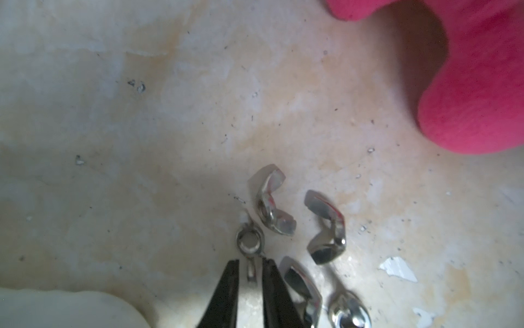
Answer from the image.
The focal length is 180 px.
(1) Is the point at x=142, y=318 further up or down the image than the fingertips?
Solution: down
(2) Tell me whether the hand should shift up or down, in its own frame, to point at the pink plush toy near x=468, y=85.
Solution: up
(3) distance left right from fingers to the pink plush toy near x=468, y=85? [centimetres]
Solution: 7.5 cm right
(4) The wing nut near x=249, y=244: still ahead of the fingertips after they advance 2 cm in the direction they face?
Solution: no
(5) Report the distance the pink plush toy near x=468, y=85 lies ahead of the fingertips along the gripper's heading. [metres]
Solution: ~0.007 m
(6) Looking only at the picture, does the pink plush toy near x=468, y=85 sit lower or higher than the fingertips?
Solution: higher
